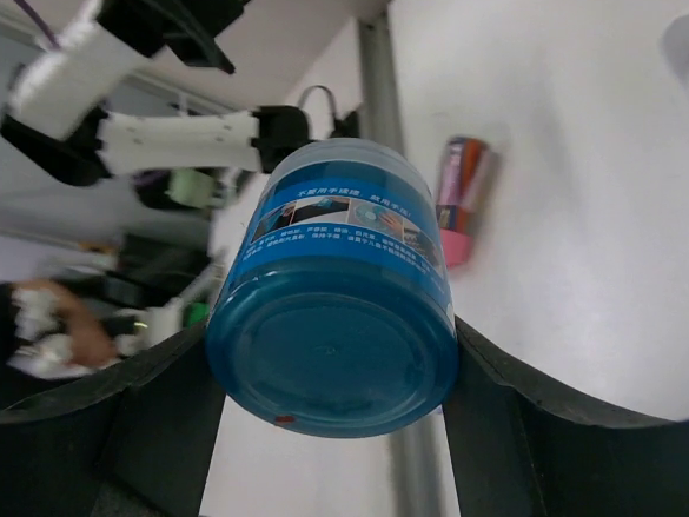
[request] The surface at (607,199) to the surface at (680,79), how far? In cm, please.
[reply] 9.5
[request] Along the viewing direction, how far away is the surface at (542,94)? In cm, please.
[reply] 42.7
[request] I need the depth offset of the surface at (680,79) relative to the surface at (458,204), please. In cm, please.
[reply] -11.6
